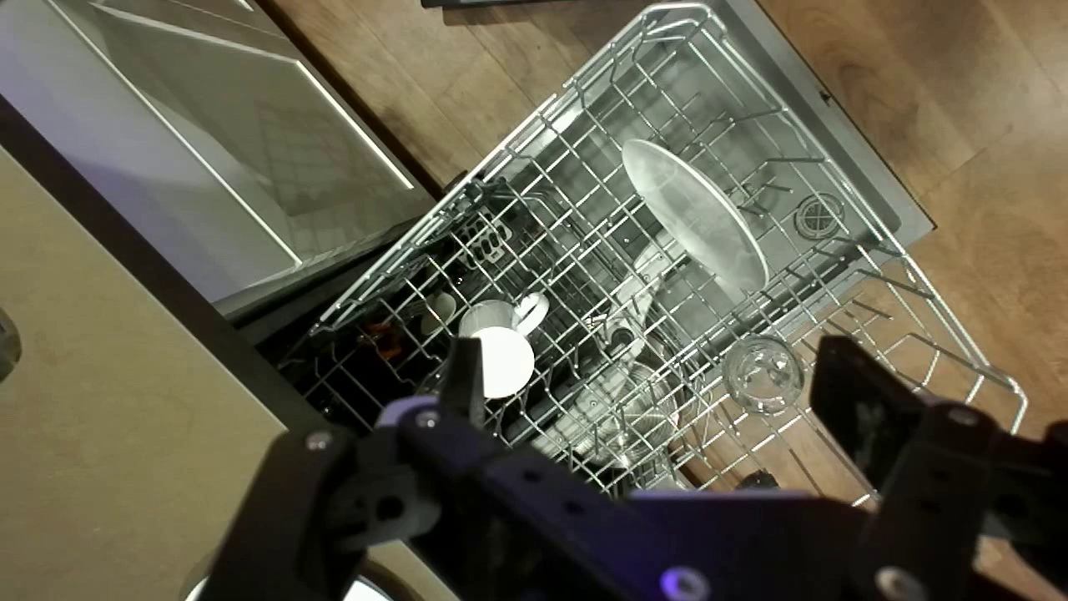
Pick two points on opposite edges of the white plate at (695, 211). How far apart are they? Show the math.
Real span ≈ 19.2 cm
Edges: (629, 140), (764, 286)
Span in the image = √((764 − 629)² + (286 − 140)²) = 199 px
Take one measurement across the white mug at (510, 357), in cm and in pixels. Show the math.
Real span ≈ 10.8 cm
Edges: (501, 300), (516, 392)
Span in the image = √((516 − 501)² + (392 − 300)²) = 93 px
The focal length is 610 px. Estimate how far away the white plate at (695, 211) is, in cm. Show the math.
Distance from the camera = focal length × real span ÷ span in the image = 610 × 19.2 ÷ 199 = 58.9 cm
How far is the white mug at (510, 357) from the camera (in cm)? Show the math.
Distance from the camera = focal length × real span ÷ span in the image = 610 × 10.8 ÷ 93 = 70.8 cm
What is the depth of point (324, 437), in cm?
10.8
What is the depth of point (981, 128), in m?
1.143
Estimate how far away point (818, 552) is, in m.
0.085
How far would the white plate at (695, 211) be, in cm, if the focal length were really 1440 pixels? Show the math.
Distance from the camera = focal length × real span ÷ span in the image = 1440 × 19.2 ÷ 199 = 138.9 cm
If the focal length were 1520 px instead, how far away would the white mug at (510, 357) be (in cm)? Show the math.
Distance from the camera = focal length × real span ÷ span in the image = 1520 × 10.8 ÷ 93 = 176.5 cm
